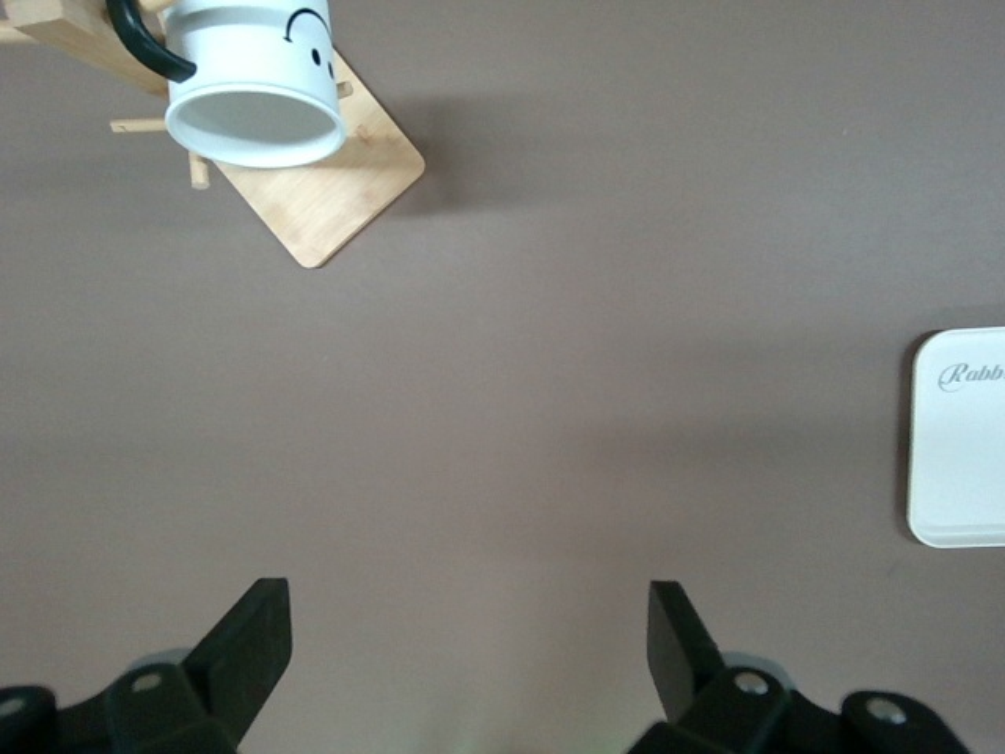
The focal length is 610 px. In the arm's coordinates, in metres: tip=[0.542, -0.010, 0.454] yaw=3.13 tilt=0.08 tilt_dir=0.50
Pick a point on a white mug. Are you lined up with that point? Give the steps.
White mug: pixel (245, 63)
Going straight down, the gripper lands at: (530, 386)
Gap right in the picture ~ -0.130 m
Gap up in the picture ~ 0.206 m
Picture right, in the arm's axes = (cos(yaw), sin(yaw)) = (cos(3.13), sin(3.13)) = (-1.000, 0.012)
Picture up, in the arm's axes = (-sin(yaw), cos(yaw)) = (-0.012, -1.000)
Move = gap right * picture right + gap up * picture up = -0.130 * (-1.000, 0.012) + 0.206 * (-0.012, -1.000) = (0.128, -0.208) m
Goal = tip + move = (0.542, -0.010) + (0.128, -0.208) = (0.670, -0.218) m
Distance to move = sqrt(0.128**2 + (-0.208)**2) = 0.244 m
Lined up (within 0.02 m)? 0.244 >= 0.02, so no
